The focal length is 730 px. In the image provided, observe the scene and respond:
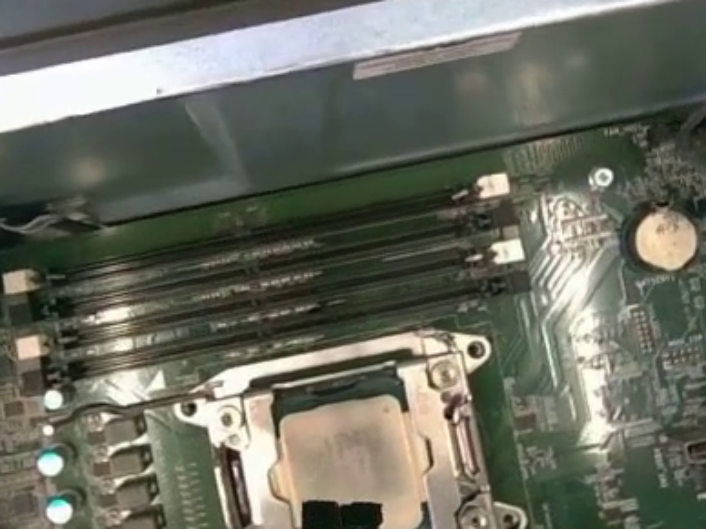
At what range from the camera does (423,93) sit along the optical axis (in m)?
0.156

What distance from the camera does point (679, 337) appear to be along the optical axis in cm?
24.2

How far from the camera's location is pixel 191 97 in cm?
8.8

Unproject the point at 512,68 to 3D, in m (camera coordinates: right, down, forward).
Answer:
(0.032, -0.040, 0.151)

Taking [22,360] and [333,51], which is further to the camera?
[22,360]

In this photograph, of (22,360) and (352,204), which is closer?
(22,360)

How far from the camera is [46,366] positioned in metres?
0.212

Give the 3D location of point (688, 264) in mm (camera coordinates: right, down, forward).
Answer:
(107, 0, 240)

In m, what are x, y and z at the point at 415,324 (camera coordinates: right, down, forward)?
(0.020, 0.019, 0.235)

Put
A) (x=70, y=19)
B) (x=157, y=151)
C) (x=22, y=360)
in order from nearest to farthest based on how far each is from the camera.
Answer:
(x=70, y=19) → (x=157, y=151) → (x=22, y=360)

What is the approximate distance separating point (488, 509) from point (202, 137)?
0.489ft

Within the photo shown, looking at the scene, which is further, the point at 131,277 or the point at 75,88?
the point at 131,277

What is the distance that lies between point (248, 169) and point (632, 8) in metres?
0.122

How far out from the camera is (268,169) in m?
0.200

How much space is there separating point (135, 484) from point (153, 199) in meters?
0.089

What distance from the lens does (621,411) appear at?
24.0 cm

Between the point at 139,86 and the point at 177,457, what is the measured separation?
16.9 cm

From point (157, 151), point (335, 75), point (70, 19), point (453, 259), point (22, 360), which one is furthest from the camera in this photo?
point (453, 259)

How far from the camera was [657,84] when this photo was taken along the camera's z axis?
0.195 m

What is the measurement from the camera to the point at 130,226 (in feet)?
0.752

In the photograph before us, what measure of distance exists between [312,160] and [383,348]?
0.222 feet

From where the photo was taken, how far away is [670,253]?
237 millimetres

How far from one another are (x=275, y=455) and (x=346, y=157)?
9.4 cm
